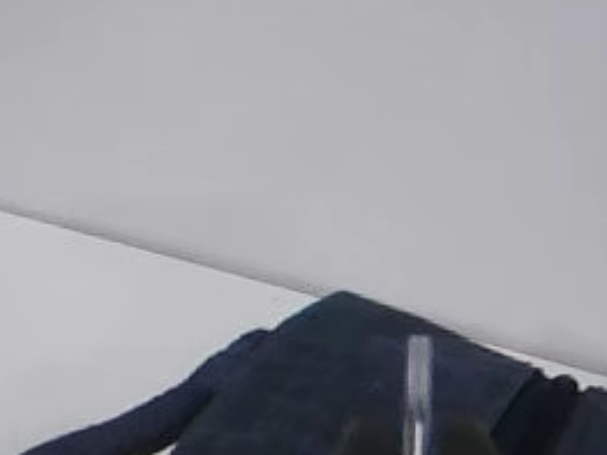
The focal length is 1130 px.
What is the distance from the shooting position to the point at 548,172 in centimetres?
41.5

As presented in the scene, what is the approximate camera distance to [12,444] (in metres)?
0.493

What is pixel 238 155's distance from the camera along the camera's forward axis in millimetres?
506

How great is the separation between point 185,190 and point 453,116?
0.538ft

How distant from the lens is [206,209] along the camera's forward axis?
542mm

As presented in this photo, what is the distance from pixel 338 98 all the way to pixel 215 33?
5.8 cm

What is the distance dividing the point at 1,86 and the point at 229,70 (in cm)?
15.1

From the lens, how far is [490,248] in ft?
1.491

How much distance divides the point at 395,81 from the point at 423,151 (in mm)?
31

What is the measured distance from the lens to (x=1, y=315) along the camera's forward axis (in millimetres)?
565

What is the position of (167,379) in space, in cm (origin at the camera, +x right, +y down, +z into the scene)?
(-5.9, 6.7, 50.5)

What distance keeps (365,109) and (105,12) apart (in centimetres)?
12.7

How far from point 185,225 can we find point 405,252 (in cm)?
12.6

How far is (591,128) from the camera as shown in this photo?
39.2 centimetres

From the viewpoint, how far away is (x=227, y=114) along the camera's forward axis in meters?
0.493

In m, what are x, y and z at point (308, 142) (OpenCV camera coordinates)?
(0.002, -0.036, 0.475)

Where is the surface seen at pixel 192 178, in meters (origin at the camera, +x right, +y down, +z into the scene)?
(-0.051, -0.022, 0.533)

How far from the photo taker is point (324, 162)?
47.7 centimetres
